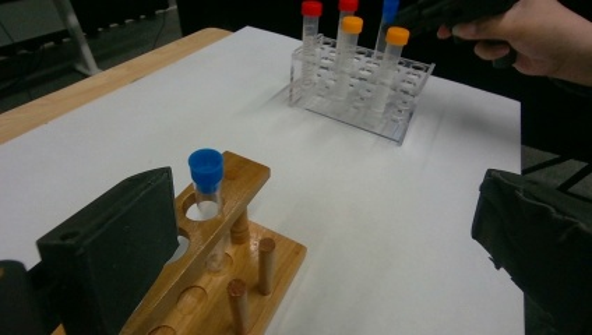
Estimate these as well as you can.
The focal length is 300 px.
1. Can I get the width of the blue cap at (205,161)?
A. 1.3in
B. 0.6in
B
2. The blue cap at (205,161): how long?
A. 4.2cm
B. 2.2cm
B
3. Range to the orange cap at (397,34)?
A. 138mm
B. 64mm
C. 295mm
C
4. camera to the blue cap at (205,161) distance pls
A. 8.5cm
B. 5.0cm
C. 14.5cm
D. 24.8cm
C
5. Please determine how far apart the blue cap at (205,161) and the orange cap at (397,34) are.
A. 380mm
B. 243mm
B
